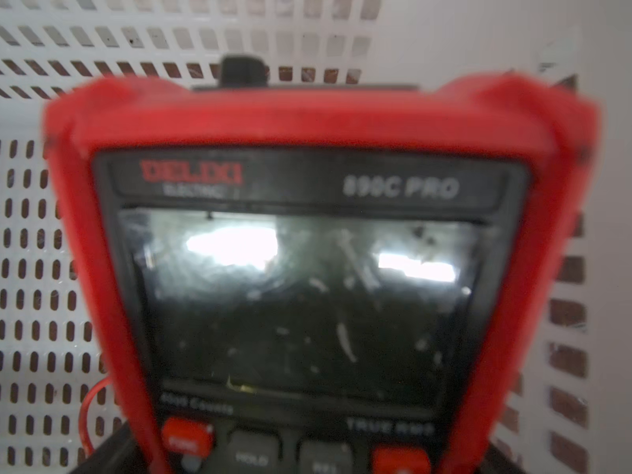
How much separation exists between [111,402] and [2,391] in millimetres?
61

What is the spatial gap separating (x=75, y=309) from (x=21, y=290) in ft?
0.11

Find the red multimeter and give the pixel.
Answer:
(305, 287)

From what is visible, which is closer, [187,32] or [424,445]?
[424,445]

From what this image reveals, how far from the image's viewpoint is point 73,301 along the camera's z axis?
0.14 meters

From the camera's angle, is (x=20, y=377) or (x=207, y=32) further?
(x=20, y=377)

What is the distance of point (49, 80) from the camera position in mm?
119

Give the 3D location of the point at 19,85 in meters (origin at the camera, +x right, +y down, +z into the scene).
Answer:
(-0.149, -0.071, 0.121)

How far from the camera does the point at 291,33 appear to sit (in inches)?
3.76

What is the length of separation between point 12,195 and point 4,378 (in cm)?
9.4

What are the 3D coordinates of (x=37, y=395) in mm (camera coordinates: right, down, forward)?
(-152, 80, 132)

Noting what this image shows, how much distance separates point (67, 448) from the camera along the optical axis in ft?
0.43

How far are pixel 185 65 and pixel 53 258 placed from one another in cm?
12.3

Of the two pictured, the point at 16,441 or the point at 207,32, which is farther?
the point at 16,441

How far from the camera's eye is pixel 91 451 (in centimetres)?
13.0

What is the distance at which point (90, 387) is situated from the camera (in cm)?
13.4

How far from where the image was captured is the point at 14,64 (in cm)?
11.3

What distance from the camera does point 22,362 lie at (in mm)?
132
